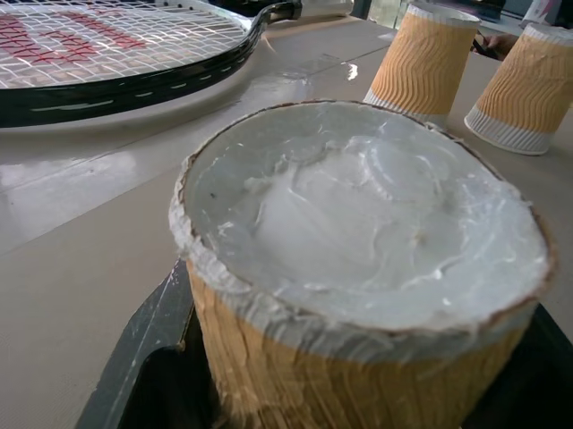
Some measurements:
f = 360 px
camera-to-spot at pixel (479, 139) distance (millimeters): 292
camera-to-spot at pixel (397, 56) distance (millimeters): 256
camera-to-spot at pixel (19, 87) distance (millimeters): 206
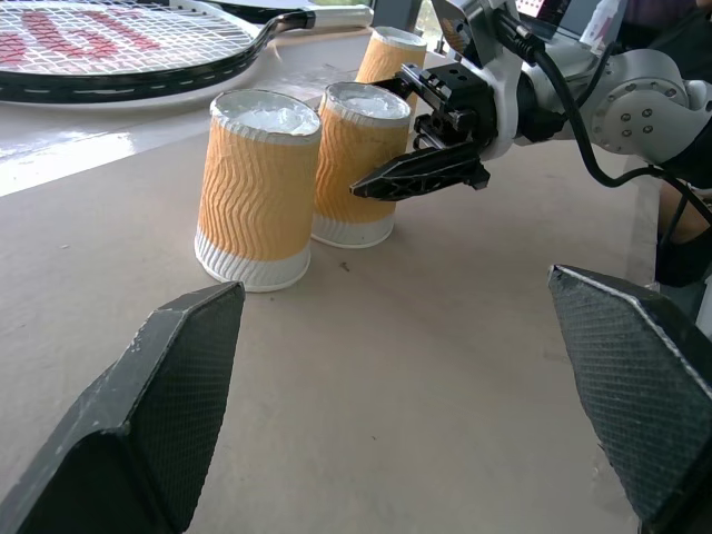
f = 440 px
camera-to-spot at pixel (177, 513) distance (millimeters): 66
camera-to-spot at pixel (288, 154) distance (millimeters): 202
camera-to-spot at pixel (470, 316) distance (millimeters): 257
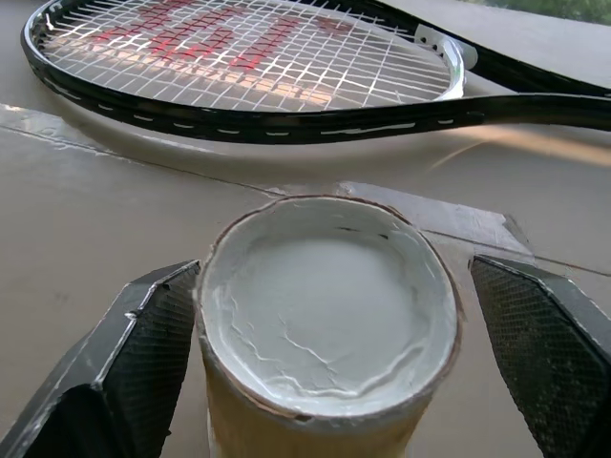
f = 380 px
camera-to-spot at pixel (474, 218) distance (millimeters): 203
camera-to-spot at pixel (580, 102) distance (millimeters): 246
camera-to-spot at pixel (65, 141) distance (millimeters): 226
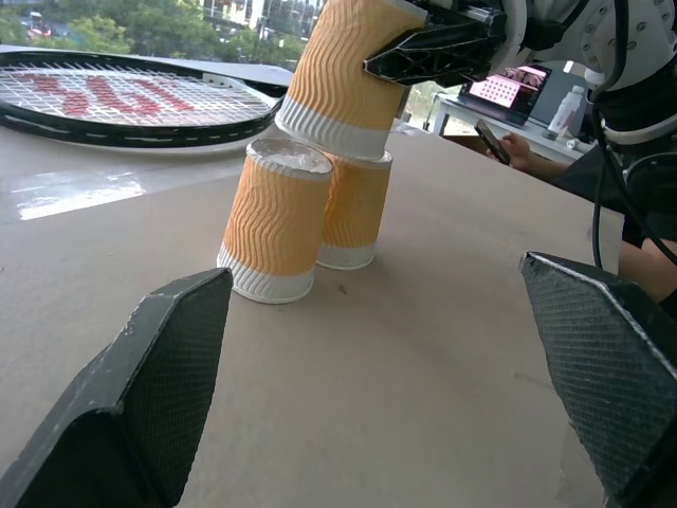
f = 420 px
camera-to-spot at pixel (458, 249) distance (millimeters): 401
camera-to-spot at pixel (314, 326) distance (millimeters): 249
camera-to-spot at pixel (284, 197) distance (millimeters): 239
